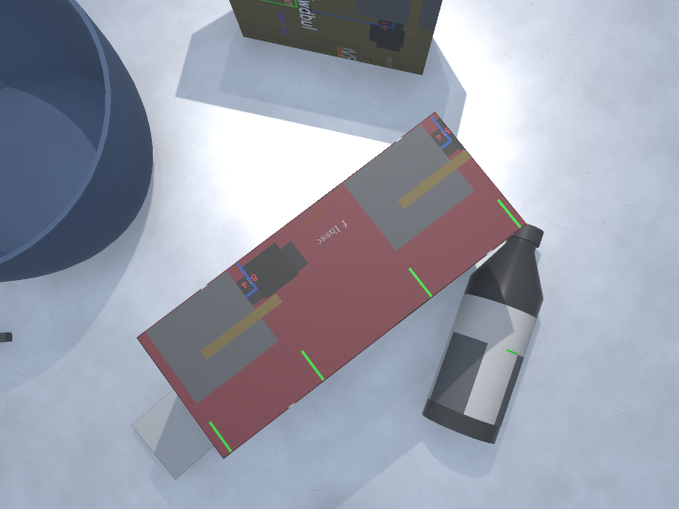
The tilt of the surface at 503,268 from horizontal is 39°.
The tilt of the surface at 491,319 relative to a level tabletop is 17°.
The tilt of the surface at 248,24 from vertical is 0°.
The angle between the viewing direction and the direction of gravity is 7°.
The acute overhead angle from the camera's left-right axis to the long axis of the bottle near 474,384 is 70°.
